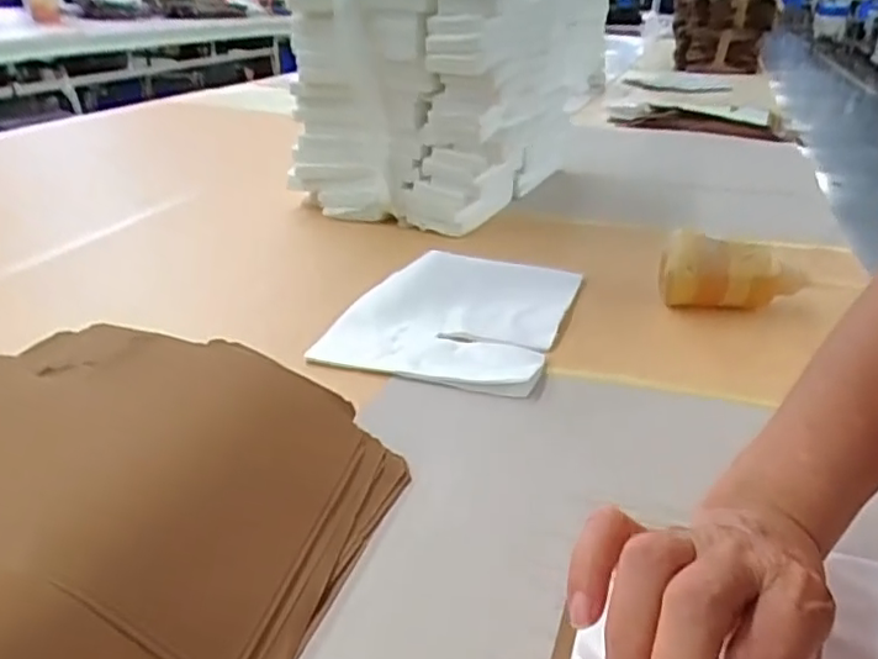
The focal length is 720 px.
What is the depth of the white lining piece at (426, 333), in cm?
62.1
